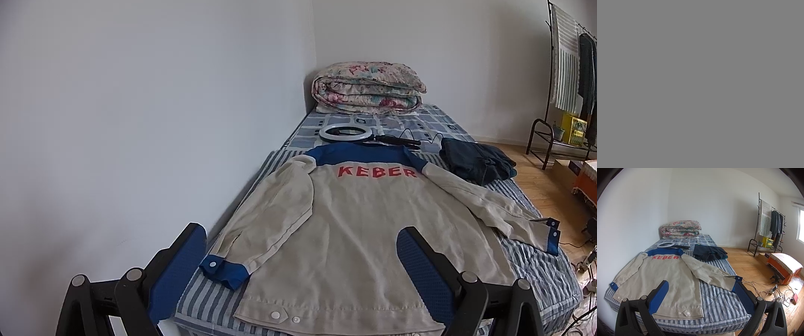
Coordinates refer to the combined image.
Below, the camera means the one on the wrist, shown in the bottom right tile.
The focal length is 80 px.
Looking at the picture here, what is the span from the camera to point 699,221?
5.749ft

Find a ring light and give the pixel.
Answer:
(665, 245)

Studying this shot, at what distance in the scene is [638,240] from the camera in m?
0.757

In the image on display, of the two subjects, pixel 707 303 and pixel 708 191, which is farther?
pixel 708 191

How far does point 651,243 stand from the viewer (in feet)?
3.671

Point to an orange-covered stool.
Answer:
(784,266)

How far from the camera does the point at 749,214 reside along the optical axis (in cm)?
163.9

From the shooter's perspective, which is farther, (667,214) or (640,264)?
(667,214)

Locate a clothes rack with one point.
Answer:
(770,225)

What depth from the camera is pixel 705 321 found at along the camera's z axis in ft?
0.811

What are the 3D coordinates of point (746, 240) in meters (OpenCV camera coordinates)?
(1.304, -0.490, 1.987)

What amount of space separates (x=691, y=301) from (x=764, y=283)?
1.081 meters

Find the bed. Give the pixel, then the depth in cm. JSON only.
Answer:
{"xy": [720, 297], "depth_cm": 36.0}

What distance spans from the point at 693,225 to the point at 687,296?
1.202 meters

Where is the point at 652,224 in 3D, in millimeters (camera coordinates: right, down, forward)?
(-802, -543, 1068)

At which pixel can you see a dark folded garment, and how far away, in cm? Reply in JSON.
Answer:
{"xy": [709, 253], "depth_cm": 72.1}

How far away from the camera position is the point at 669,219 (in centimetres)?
166.4

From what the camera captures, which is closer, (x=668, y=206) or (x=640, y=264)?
(x=640, y=264)

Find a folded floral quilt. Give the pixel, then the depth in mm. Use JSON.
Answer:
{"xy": [681, 229], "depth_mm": 1349}

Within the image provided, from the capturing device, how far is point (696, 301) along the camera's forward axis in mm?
333

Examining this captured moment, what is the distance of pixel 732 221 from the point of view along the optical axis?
1769 millimetres

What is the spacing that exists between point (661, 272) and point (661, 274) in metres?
0.020

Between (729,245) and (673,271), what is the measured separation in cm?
186.8
